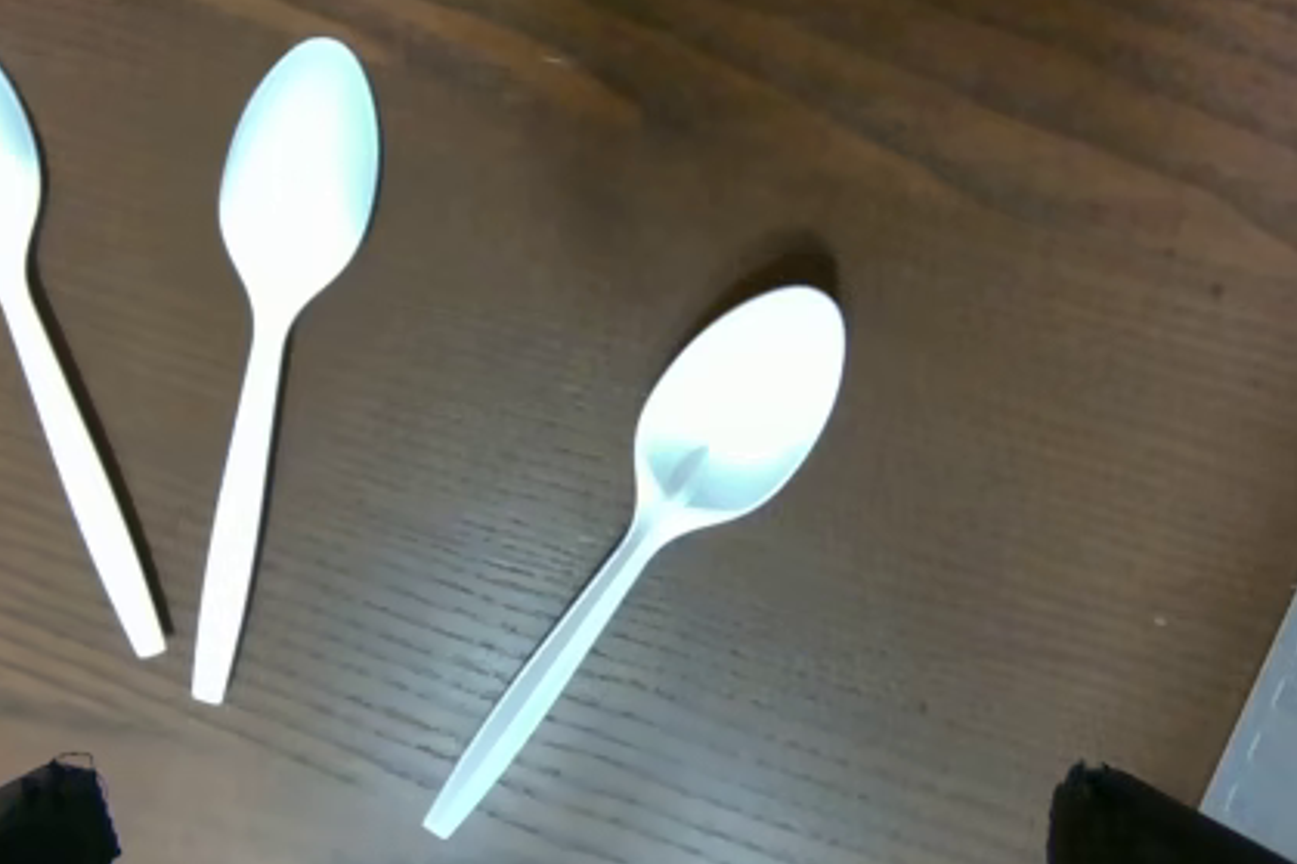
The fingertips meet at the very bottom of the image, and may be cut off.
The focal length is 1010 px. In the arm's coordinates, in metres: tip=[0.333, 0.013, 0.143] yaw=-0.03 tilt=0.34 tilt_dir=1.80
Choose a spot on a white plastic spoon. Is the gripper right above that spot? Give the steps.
White plastic spoon: pixel (741, 401)
Where the gripper would land: (622, 524)
Offset right in the picture ~ 0.027 m
Offset up in the picture ~ 0.031 m
Picture right, in the arm's axes = (cos(yaw), sin(yaw)) = (cos(-0.03), sin(-0.03)) = (1.000, -0.030)
Picture up, in the arm's axes = (-sin(yaw), cos(yaw)) = (0.030, 1.000)
Move = offset right * picture right + offset up * picture up = 0.027 * (1.000, -0.030) + 0.031 * (0.030, 1.000) = (0.028, 0.030) m
Target = tip + move = (0.333, 0.013) + (0.028, 0.030) = (0.361, 0.043) m
Length of the move = sqrt(0.028**2 + 0.030**2) = 0.041 m
Lined up (within 0.02 m)? 0.041 >= 0.02, so no
